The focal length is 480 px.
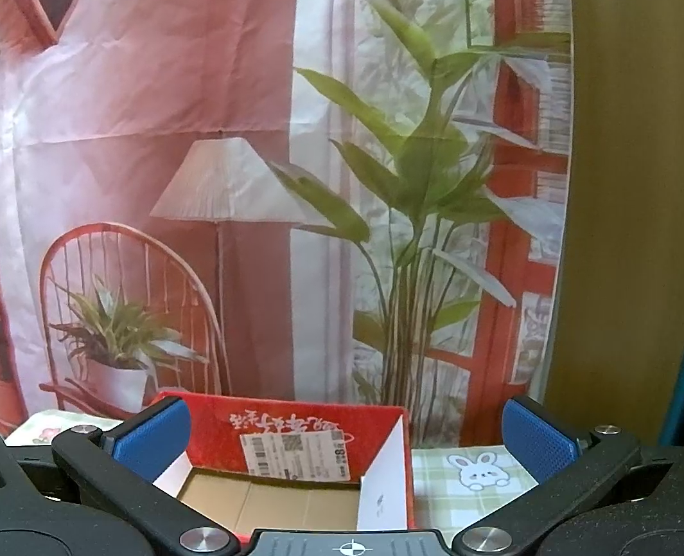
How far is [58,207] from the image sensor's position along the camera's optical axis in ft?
2.40

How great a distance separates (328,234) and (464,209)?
0.19 metres

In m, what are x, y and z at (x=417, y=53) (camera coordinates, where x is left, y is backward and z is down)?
(-0.099, -0.585, -0.300)

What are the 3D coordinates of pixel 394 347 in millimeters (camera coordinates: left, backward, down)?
(-79, -727, 106)

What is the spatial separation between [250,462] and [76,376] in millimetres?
470

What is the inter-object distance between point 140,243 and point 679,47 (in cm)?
89.1

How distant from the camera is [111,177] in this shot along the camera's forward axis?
27.39 inches

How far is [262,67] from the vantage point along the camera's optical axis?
2.015ft

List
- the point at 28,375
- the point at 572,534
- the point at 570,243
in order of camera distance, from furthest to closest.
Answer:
the point at 28,375 → the point at 570,243 → the point at 572,534

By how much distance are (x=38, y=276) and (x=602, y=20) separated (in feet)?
3.41

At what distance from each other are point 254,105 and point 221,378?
16.95 inches

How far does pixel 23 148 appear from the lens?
72.4 centimetres

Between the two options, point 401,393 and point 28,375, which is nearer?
point 401,393

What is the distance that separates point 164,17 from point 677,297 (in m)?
0.91

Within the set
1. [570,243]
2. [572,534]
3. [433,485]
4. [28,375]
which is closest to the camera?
[572,534]

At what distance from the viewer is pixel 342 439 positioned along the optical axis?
0.55m

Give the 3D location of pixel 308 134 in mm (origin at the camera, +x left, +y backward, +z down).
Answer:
(46, -630, -194)

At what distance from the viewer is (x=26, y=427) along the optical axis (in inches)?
25.61

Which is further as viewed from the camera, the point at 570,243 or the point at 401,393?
the point at 401,393

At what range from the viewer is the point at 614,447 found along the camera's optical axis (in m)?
0.08

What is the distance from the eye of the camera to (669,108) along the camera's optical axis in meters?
0.55

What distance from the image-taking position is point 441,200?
25.17 inches

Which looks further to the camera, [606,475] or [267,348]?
[267,348]
